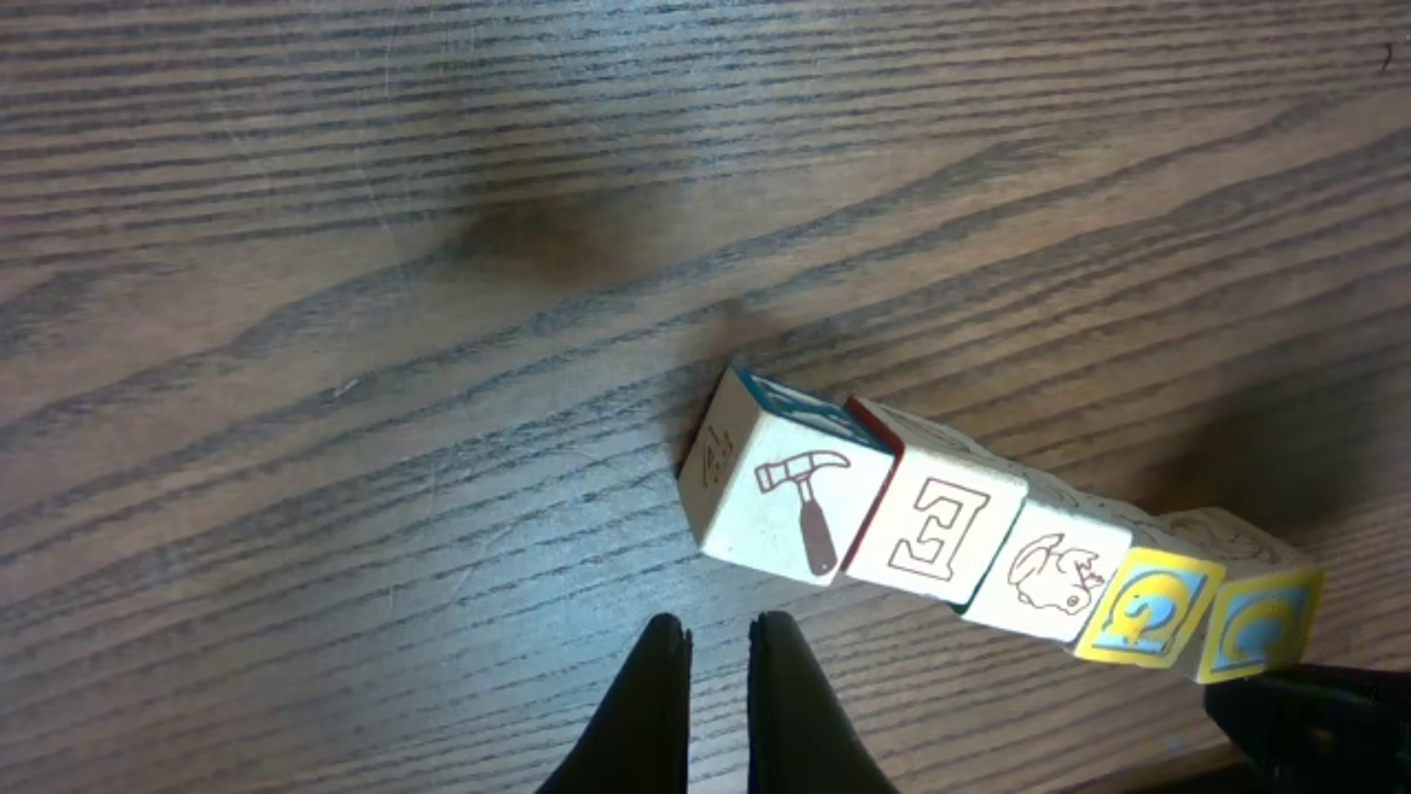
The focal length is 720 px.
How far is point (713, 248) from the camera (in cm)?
14.5
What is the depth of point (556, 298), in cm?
14.3
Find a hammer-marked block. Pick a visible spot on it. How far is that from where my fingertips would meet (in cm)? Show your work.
Where the fingertips would meet: at (700, 652), depth ≈ 9.5 cm
Hammer-marked block: at (785, 466), depth ≈ 13.0 cm
Ahead = object depth − fingertip depth = 13.0 − 9.5 = 3.5 cm
Right of the fingertips ≈ 1.5 cm
Down from the fingertips ≈ -2.1 cm
Distance = √(ahead² + right² + down²) = √(3.5² + 1.5² + (-2.1)²) = 4.3 cm
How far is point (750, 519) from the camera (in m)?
0.133
